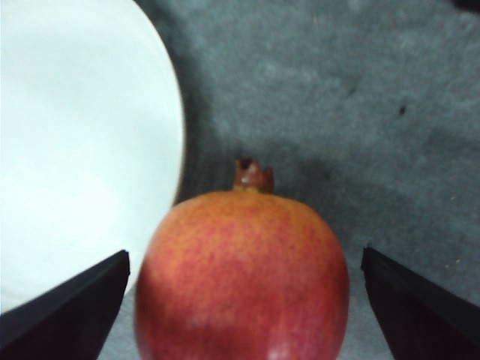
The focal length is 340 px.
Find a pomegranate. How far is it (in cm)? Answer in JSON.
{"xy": [244, 277], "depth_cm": 9.5}
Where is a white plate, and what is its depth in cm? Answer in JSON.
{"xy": [92, 114], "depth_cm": 19.1}
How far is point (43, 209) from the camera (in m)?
0.19
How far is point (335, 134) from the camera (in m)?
0.16
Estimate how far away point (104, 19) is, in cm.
18.3
